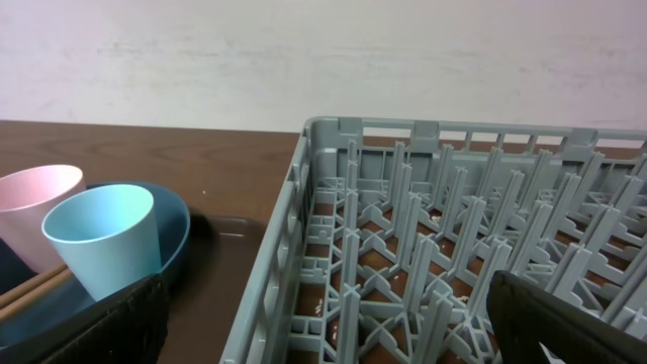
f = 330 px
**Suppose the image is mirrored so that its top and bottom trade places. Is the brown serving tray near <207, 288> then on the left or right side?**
Left.

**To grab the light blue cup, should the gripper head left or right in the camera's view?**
Left.

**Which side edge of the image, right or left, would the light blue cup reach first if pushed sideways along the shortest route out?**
Left.

